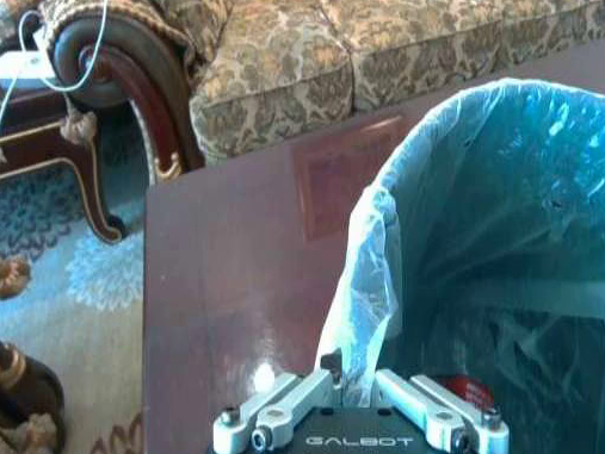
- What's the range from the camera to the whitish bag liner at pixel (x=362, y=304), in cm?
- 19.2 cm
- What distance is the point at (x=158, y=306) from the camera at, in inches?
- 25.6 in
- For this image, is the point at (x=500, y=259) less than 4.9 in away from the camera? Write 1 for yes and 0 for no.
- 0
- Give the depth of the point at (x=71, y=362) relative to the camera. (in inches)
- 49.3 in
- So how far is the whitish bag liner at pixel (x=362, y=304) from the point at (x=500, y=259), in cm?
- 17.0 cm
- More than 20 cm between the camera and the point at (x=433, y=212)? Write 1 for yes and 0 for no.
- 1
